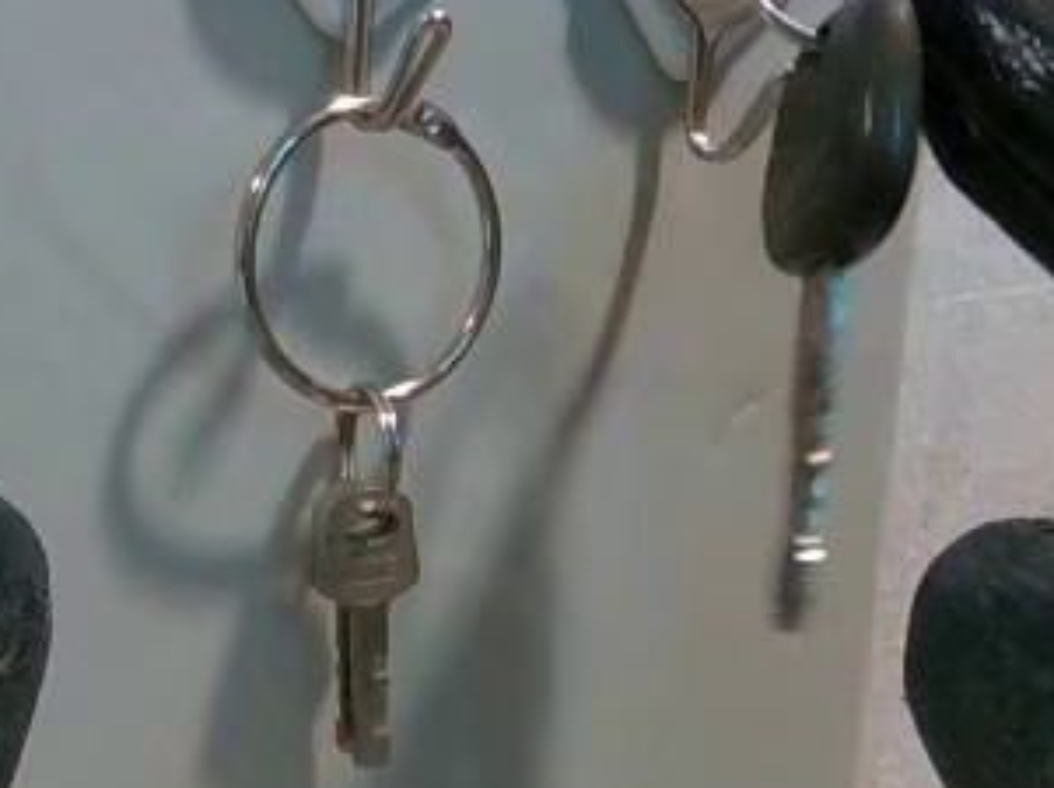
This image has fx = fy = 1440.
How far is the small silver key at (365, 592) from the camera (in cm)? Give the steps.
Physical size: about 4.2 cm
Edges: (365, 481), (365, 765)
Size in the image = 765 - 481 = 284 px
Depth = focal length * physical size / size in the image = 1440 * 4.2 / 284 = 21.3 cm
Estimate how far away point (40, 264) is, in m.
0.183
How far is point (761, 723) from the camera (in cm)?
27.0
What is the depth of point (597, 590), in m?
0.241
